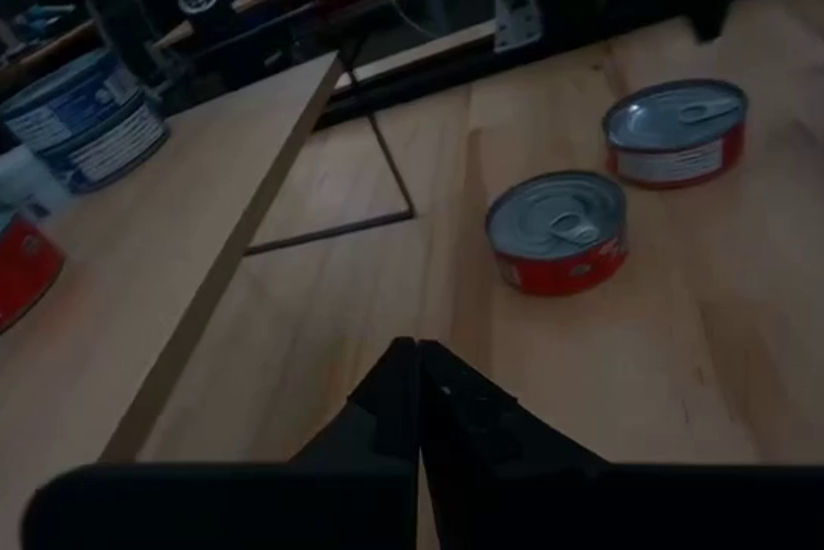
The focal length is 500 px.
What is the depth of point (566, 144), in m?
0.41
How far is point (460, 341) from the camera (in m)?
0.31
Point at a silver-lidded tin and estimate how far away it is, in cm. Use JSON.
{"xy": [676, 122], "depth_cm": 32.4}
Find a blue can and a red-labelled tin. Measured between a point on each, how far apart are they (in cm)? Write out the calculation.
Blue can: pixel (77, 98), depth: about 29.8 cm
Red-labelled tin: pixel (557, 216), depth: about 30.7 cm
Gap across the image: about 30.3 cm
Depth gap = 30.7 - 29.8 = 0.9 cm
Total distance = sqrt(gap across the image^2 + depth gap^2) = sqrt(30.3^2 + 0.9^2) = 30.3 cm
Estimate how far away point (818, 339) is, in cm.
22.5
